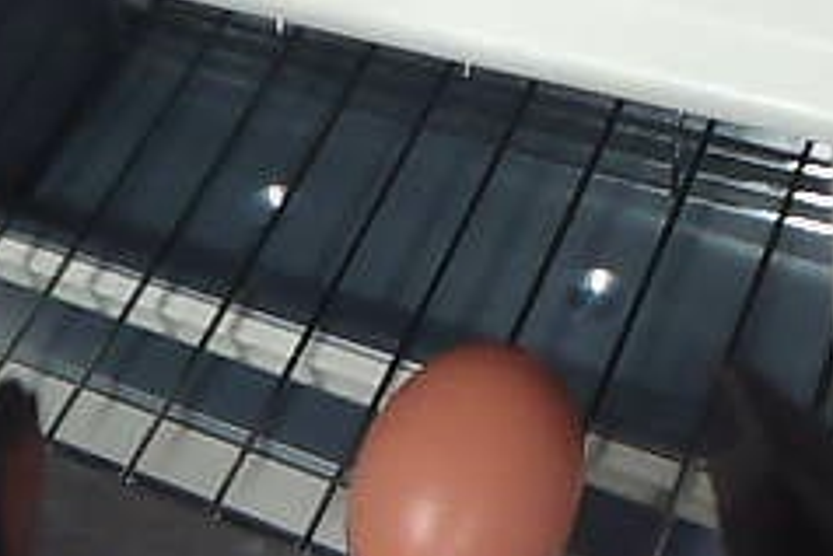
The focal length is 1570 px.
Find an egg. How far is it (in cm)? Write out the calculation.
Location: (470, 463)
Endpoints: (351, 493), (579, 493)
Apparent size = 579 - 351 = 228 px
Real size ~ 4.5 cm
Depth = focal length * real size / apparent size = 1570 * 4.5 / 228 = 31.0 cm
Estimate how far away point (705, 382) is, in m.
0.40
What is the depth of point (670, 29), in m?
0.23
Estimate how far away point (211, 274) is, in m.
0.45
